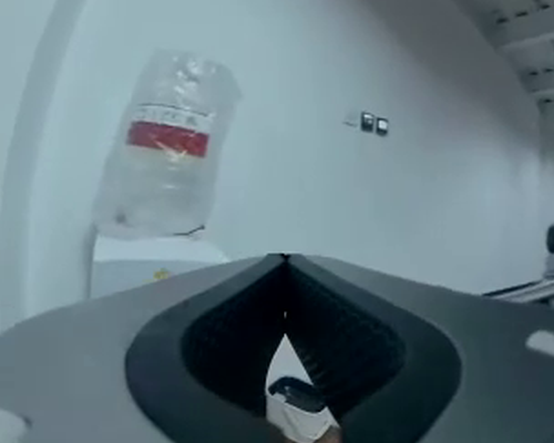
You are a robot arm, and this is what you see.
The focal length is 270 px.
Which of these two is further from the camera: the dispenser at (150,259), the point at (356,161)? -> point at (356,161)
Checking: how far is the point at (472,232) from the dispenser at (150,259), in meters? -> 2.29
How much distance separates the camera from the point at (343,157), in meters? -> 1.19
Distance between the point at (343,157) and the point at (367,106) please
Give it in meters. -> 0.31
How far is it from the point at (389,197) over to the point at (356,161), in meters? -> 0.31
